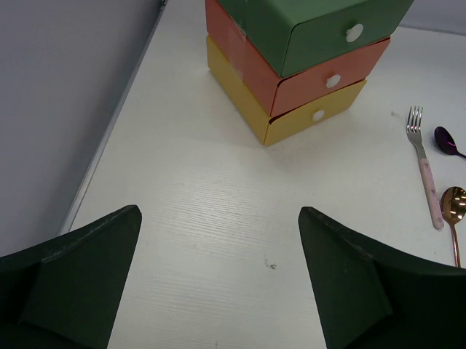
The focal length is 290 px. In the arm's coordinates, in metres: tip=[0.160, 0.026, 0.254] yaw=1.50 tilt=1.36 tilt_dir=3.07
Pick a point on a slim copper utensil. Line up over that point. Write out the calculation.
Slim copper utensil: at (453, 198)
Spot straight below the gripper: (218, 278)
Gap right in the picture ≈ 0.339 m
Gap up in the picture ≈ 0.111 m
Picture right, in the arm's axes = (cos(yaw), sin(yaw)) = (cos(1.50), sin(1.50)) = (0.071, 0.997)
Picture up, in the arm's axes = (-sin(yaw), cos(yaw)) = (-0.997, 0.071)
Move = gap right × picture right + gap up × picture up = 0.339 × (0.071, 0.997) + 0.111 × (-0.997, 0.071) = (-0.087, 0.346) m
Target = tip + move = (0.160, 0.026) + (-0.087, 0.346) = (0.073, 0.372) m
Length of the move = √((-0.087)² + 0.346²) = 0.357 m
Lined up to begin with (within 0.02 m)? 0.357 ≥ 0.02, so no
